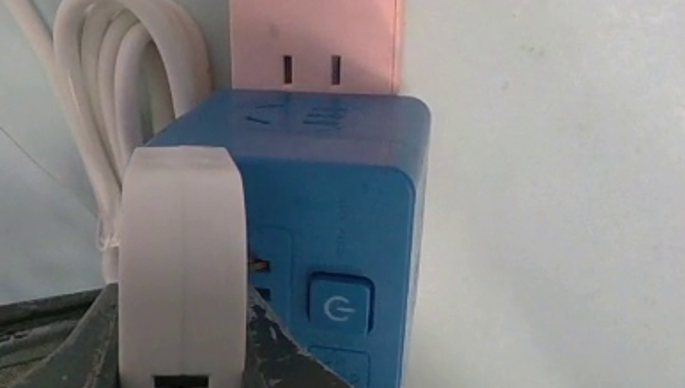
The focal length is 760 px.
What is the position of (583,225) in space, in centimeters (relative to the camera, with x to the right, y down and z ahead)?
(6.7, 0.9, 23.6)

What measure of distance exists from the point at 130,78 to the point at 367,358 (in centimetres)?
10.7

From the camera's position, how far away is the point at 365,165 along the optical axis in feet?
0.50

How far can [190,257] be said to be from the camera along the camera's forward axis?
9.8cm

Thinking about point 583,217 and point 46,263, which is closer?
point 583,217

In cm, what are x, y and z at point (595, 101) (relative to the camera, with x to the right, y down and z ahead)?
(6.6, -2.5, 22.4)

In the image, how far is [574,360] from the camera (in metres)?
0.25

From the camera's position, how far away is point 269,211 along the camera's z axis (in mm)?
155

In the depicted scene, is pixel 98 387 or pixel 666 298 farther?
pixel 666 298

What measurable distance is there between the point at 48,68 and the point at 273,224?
123 mm

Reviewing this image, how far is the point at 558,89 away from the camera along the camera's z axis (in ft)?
0.73

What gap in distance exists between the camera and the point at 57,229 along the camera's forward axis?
26.3cm

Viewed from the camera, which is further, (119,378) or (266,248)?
(266,248)

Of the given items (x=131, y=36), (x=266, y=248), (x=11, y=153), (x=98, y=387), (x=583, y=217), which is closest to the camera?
(x=98, y=387)

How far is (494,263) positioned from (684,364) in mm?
61

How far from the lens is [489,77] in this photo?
0.23m

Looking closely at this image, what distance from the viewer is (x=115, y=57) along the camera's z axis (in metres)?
0.22

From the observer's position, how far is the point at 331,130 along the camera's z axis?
0.565ft

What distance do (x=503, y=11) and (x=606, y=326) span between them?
0.323ft

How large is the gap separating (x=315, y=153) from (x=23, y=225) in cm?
15.5

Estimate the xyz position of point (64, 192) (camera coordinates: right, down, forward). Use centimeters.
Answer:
(-9.8, -0.1, 25.7)

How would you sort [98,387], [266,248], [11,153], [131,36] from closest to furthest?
1. [98,387]
2. [266,248]
3. [131,36]
4. [11,153]

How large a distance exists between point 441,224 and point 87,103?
0.372 feet
